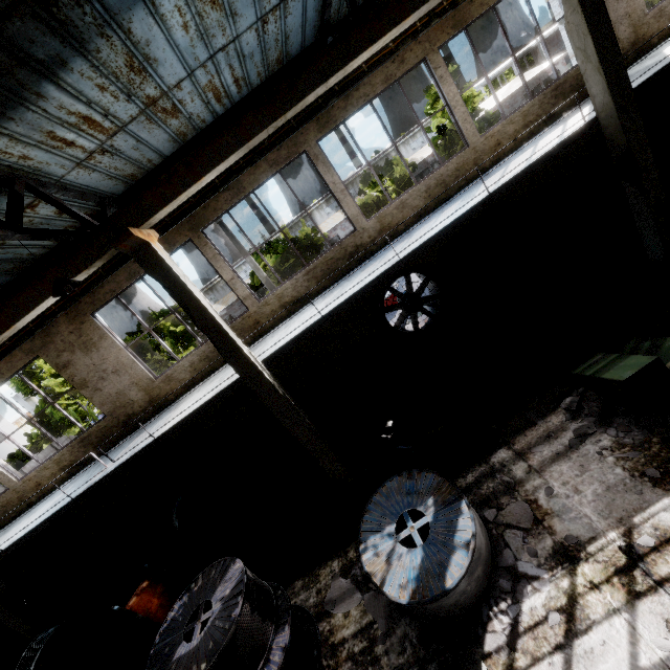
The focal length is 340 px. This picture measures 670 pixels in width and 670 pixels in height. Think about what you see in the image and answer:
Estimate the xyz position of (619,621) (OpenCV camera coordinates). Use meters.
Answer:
(3.49, 3.52, 4.12)

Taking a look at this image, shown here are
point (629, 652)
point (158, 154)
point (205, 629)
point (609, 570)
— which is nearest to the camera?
point (629, 652)

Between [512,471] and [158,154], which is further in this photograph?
[158,154]

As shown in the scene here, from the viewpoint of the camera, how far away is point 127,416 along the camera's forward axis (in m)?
10.7

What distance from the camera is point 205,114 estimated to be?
8.35 meters

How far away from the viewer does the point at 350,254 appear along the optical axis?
404 inches

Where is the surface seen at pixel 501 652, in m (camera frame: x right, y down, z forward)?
(2.25, 4.29, 4.52)

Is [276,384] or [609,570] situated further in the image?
[276,384]

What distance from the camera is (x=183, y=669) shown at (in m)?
5.19

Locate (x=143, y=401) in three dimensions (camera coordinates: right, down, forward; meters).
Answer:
(-6.09, 2.12, 10.67)

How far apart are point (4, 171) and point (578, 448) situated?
11.1 metres

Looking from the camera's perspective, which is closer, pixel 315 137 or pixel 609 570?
pixel 609 570

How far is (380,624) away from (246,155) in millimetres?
10871

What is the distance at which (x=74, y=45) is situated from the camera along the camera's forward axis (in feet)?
14.9

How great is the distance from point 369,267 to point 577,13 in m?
6.53

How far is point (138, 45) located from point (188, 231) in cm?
470

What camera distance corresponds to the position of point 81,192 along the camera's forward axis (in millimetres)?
7609

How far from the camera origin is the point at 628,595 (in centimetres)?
425

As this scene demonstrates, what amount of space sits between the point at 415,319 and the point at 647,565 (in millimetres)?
7731

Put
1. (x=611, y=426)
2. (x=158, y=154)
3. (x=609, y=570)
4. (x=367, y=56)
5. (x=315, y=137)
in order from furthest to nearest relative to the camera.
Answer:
(x=315, y=137) > (x=158, y=154) > (x=367, y=56) > (x=611, y=426) > (x=609, y=570)

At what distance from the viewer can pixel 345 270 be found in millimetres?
10383

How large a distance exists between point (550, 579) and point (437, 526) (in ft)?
5.34

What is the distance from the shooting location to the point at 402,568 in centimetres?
524
